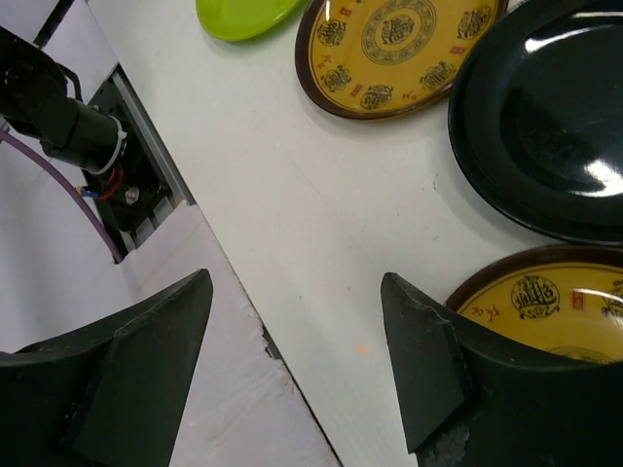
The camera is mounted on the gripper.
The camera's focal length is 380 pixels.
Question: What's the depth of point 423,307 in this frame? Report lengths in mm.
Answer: Roughly 105 mm

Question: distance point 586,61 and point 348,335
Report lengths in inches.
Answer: Roughly 8.3 in

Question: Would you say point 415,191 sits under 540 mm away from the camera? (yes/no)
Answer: Yes

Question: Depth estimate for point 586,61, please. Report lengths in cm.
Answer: Roughly 20.8 cm

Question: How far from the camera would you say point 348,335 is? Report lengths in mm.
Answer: Roughly 252 mm

